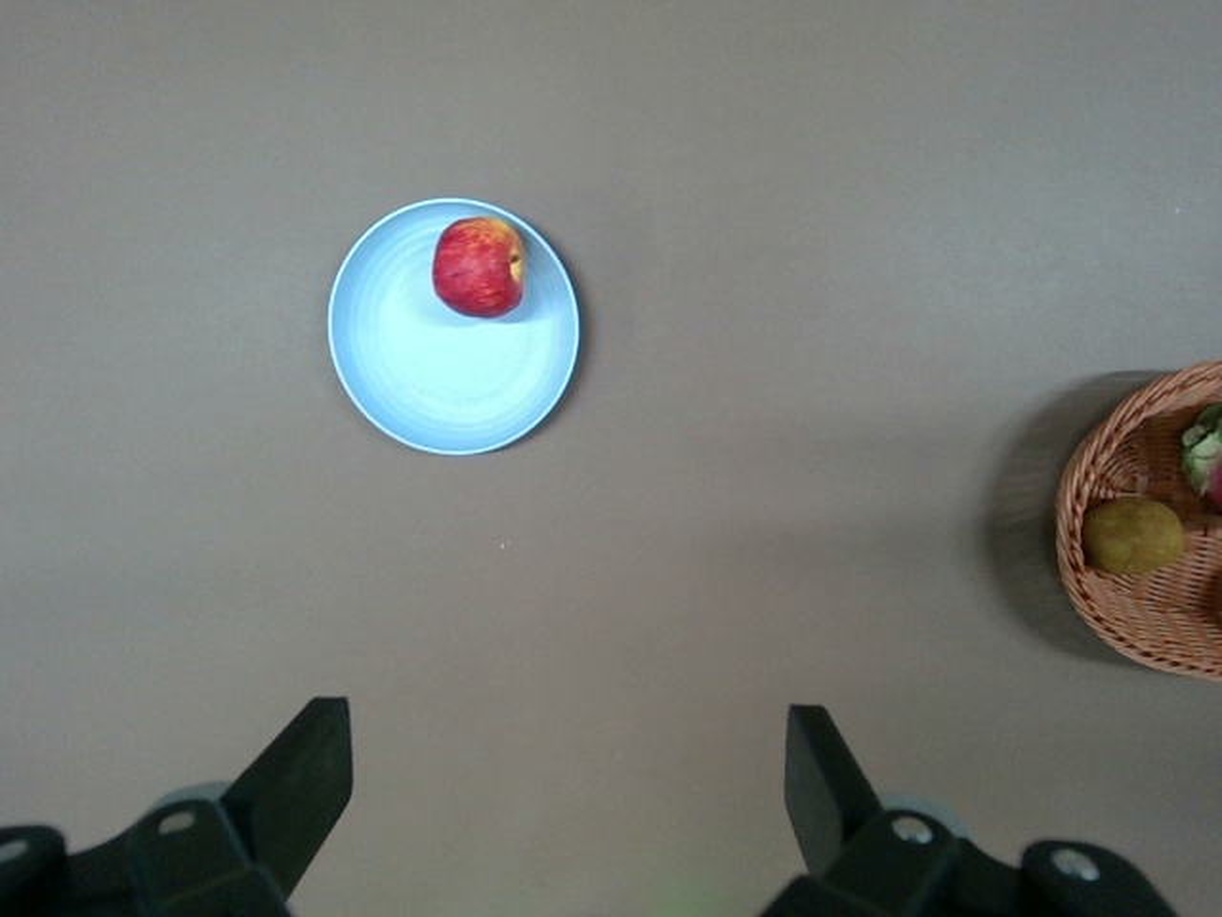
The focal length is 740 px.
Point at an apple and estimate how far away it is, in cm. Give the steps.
Position in the image: (478, 256)
Edges: (478, 216), (478, 316)
Size in pixels = 316 - 216 = 100 px
Actual size: about 7.3 cm
Distance = focal length * actual size / size in pixels = 740 * 7.3 / 100 = 54.0 cm
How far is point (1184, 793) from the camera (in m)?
0.649
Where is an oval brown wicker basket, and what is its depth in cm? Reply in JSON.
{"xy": [1159, 619], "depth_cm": 59.9}
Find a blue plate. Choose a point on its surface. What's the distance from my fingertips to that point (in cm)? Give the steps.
Where the fingertips would meet: pixel (570, 746), depth: about 16.4 cm
Blue plate: pixel (451, 383), depth: about 60.4 cm
Forward = object depth - fingertip depth = 60.4 - 16.4 = 44.0 cm
Right of the fingertips: about -12.5 cm
Down from the fingertips: about -13.0 cm
Distance = sqrt(forward^2 + right^2 + down^2) = sqrt(44.0^2 + (-12.5)^2 + (-13.0)^2) = 47.6 cm
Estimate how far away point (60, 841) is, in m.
0.100
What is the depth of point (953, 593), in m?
0.628
